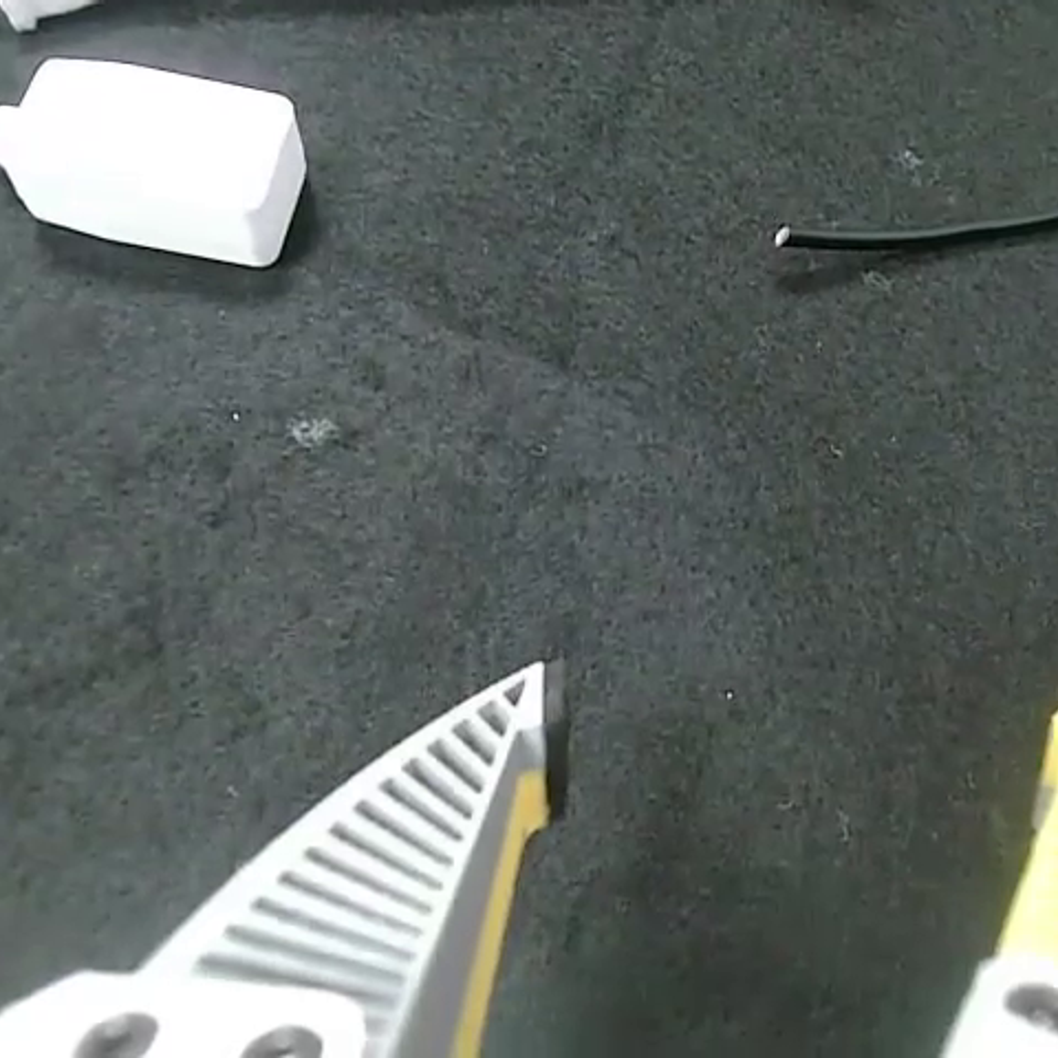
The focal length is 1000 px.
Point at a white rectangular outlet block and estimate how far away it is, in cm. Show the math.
Location: (148, 162)
Edges: (128, 241), (161, 70)
Size in pixels = √((161 - 128)² + (241 - 70)²) = 174 px
Actual size ≈ 3.3 cm
Depth = focal length × actual size / size in pixels = 1000 × 3.3 / 174 = 19.0 cm
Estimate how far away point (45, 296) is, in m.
0.190
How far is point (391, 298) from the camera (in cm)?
20.0
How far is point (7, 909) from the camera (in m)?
0.146
